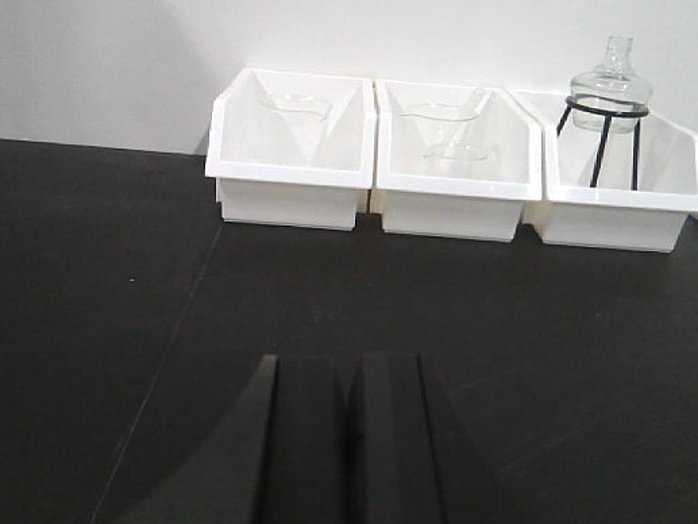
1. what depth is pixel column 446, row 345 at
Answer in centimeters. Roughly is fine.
48 centimeters
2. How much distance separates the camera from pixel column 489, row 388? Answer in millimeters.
436 millimeters
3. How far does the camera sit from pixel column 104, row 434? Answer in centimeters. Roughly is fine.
37 centimeters
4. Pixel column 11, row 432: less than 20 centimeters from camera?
no
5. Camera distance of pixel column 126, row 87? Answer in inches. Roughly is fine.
31 inches
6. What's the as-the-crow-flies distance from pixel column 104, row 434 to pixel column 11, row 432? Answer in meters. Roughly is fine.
0.05 meters
